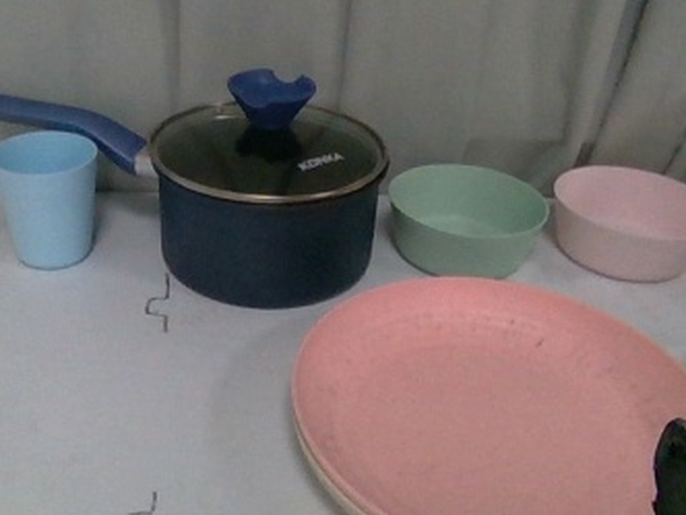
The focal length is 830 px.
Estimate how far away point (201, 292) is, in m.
0.584
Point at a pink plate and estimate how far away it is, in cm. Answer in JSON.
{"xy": [482, 416], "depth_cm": 46.7}
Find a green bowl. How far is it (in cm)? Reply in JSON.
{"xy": [449, 199], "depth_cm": 67.8}
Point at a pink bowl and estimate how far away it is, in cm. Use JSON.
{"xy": [633, 245], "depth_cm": 59.8}
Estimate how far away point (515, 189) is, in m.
0.650
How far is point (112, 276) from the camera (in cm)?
60.3
